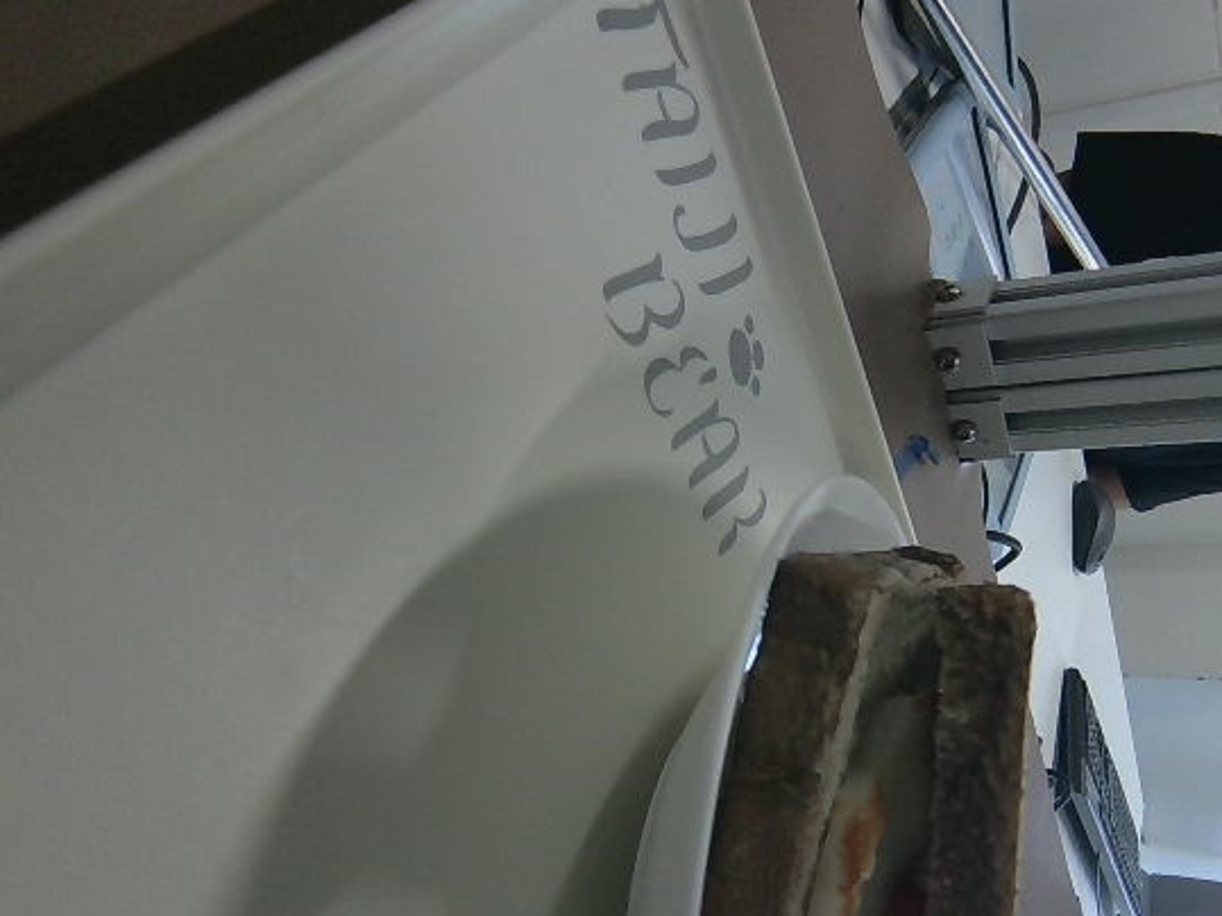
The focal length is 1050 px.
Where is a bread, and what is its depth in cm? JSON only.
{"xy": [889, 679], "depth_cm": 19.5}
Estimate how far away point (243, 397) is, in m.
0.145
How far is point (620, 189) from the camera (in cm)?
22.8
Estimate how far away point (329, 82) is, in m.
0.151
